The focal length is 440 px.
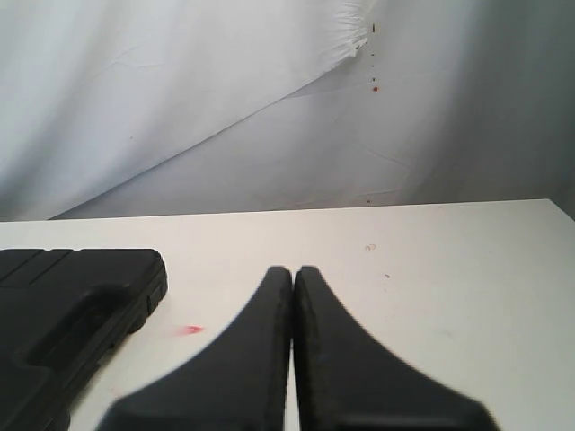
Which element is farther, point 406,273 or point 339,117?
point 339,117

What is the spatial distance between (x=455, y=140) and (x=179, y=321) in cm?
67.7

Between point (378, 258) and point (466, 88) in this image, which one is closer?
point (378, 258)

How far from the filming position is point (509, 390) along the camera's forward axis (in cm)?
36.5

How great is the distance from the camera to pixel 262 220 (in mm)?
681

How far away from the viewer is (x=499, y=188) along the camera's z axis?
0.940 m

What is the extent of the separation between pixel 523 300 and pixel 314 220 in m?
0.296

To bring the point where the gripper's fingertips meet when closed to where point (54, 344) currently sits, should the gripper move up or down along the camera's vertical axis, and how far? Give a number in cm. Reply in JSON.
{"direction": "down", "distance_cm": 9.5}

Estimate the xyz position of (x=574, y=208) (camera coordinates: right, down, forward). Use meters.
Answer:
(0.598, 0.023, 0.928)

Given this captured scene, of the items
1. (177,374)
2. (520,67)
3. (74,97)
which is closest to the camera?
(177,374)

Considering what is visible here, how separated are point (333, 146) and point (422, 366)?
0.599m

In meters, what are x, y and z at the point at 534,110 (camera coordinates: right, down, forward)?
(0.477, -0.167, 0.861)

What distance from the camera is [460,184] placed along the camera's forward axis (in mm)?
948

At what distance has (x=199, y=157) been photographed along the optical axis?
964 mm

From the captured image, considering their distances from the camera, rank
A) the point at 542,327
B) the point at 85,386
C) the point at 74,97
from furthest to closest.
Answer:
1. the point at 74,97
2. the point at 542,327
3. the point at 85,386

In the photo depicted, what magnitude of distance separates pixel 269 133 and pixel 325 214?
307mm

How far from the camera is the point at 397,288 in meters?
0.500

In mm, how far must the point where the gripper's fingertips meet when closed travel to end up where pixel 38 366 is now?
317

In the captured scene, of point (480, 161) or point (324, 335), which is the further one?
point (480, 161)

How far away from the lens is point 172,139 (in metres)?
0.938

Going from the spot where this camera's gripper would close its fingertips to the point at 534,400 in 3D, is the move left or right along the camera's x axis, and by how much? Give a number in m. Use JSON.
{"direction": "right", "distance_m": 0.195}

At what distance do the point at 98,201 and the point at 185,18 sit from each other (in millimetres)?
467

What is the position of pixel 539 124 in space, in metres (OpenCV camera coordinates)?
(0.493, -0.143, 0.871)

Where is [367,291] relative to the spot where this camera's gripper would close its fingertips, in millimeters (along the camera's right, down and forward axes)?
(89, 72, 380)

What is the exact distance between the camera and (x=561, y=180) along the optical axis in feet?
2.995

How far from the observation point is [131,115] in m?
0.912

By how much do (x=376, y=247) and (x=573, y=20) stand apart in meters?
0.576
